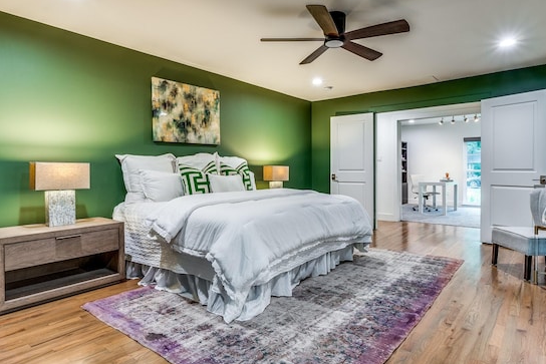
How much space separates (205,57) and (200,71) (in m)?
0.51

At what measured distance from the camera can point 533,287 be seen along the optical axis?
2818mm

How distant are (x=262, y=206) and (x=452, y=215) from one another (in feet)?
19.8

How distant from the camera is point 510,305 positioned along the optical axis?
2.46m

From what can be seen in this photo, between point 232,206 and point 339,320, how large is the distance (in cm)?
121

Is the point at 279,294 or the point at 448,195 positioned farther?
the point at 448,195

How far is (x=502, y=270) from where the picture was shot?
3.30 m

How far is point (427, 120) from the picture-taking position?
8.80 m

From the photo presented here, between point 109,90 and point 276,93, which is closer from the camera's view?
point 109,90

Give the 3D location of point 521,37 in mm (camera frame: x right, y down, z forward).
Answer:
(2597, -1511, 3259)

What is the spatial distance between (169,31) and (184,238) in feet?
6.77

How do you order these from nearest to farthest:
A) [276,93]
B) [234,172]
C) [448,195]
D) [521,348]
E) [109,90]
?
[521,348] < [109,90] < [234,172] < [276,93] < [448,195]

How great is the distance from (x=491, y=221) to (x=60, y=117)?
5351 millimetres

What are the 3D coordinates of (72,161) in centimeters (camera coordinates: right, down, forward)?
(-198, -20, 335)

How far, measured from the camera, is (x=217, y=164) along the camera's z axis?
14.2ft

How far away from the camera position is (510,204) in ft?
13.9

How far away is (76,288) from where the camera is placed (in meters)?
2.85

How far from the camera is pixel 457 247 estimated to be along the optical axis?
4270 mm

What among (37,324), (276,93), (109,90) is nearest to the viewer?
(37,324)

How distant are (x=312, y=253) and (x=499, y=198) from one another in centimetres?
311

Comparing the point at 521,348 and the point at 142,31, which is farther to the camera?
the point at 142,31

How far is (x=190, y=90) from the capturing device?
4317 mm

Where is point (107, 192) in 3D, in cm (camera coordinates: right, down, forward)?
(-177, 10, 361)
